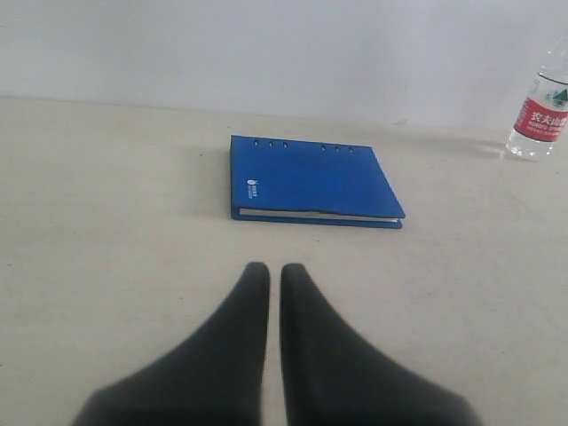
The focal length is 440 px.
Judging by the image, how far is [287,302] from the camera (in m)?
0.095

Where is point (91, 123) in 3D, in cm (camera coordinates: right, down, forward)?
(-26.1, -9.5, 60.3)

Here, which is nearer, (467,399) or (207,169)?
(467,399)

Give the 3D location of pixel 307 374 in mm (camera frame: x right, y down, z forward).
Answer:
(4, 26, 64)

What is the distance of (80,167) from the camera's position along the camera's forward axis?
507 millimetres

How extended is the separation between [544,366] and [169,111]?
0.567 metres

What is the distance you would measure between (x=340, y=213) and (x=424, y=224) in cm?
11.0

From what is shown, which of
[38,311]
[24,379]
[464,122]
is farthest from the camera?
[464,122]

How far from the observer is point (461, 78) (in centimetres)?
72.2

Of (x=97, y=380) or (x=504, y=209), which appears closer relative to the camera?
(x=97, y=380)

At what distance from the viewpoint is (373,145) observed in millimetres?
674

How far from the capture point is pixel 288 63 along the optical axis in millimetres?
666

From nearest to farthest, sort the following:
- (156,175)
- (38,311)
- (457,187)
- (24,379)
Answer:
(24,379) → (38,311) → (156,175) → (457,187)

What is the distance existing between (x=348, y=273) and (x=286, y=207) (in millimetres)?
98

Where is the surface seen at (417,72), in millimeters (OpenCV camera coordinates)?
(217, -194, 704)

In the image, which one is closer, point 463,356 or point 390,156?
point 463,356

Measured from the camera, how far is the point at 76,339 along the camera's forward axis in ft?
1.042

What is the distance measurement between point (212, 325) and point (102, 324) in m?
0.290

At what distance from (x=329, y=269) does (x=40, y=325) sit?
0.243 meters

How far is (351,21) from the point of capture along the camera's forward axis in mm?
642

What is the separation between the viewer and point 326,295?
39.0 cm

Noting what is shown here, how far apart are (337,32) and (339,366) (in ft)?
2.107

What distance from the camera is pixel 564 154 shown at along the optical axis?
747 millimetres
